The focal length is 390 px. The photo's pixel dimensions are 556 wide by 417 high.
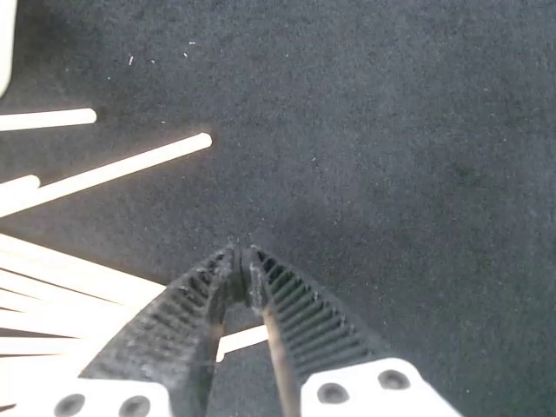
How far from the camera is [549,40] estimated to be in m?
0.170

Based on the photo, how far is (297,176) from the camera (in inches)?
6.30

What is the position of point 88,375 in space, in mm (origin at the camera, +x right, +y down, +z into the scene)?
(-37, 35, 80)

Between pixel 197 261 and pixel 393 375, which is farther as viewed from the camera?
pixel 197 261

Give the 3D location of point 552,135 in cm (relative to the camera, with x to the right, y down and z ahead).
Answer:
(11.7, -2.9, 16.6)

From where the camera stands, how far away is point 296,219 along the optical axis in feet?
0.520

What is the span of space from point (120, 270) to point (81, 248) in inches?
0.69

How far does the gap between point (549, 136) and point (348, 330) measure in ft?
0.443

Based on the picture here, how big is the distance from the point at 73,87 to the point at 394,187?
136 mm

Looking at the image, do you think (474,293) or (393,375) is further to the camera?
(474,293)

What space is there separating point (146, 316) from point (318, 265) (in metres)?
0.077

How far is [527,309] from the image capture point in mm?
159

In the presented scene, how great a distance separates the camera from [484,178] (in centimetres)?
16.3

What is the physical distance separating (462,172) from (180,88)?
0.121 meters

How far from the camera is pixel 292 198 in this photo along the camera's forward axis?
0.159 meters

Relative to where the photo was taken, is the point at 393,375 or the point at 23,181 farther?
the point at 23,181

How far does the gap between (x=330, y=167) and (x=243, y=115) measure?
41 mm

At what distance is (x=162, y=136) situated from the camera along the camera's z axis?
0.159 metres

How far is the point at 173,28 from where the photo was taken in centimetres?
16.4

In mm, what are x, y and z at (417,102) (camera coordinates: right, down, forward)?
(60, -42, 165)

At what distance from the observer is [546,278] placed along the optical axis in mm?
160
